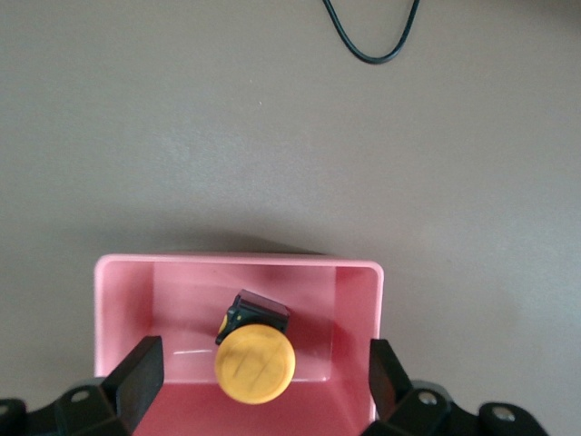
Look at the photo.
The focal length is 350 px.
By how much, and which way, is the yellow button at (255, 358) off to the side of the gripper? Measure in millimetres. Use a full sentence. With respect to the gripper tips, the lateral displacement of the yellow button at (255, 358) is 7 millimeters to the left.
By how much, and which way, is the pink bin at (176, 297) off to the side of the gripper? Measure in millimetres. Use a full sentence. With respect to the gripper tips, the lateral displacement of the pink bin is 68 millimeters to the left.
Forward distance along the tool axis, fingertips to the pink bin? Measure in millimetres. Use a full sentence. The pink bin lies ahead of the gripper tips, along the gripper axis, by 78 millimeters.
